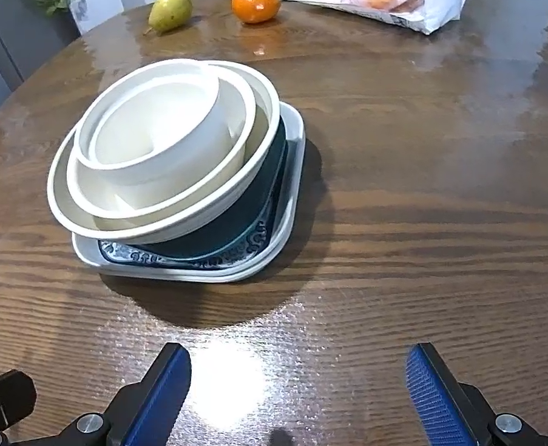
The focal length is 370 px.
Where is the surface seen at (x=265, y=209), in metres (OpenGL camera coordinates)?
(-0.005, 0.007, -0.202)

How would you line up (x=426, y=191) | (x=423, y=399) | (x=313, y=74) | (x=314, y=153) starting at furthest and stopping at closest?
(x=313, y=74) > (x=314, y=153) > (x=426, y=191) > (x=423, y=399)

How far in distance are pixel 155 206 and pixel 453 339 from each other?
0.524 ft

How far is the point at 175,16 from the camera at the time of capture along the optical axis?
44.0cm

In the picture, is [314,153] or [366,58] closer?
[314,153]

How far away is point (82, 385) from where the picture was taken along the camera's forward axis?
18.4 centimetres

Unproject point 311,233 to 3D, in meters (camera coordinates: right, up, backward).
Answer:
(0.022, -0.006, -0.223)

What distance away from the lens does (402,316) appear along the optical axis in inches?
7.15

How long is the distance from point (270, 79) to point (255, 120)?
16.9cm

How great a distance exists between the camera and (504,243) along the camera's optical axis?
0.20 m

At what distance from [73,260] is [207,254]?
125 millimetres

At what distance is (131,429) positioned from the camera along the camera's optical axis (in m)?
0.07

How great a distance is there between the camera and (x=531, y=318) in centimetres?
16.5

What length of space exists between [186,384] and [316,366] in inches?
3.30

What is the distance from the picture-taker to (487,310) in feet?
0.57

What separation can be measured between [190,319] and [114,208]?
74 mm

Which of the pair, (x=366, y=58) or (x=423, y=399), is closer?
(x=423, y=399)

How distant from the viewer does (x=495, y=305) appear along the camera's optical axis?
0.17 meters

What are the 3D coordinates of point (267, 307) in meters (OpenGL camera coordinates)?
(-0.004, -0.045, -0.198)

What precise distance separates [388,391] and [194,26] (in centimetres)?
49.3

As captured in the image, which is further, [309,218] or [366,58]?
[366,58]

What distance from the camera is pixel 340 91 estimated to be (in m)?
0.31

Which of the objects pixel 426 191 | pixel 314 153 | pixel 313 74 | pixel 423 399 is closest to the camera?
pixel 423 399
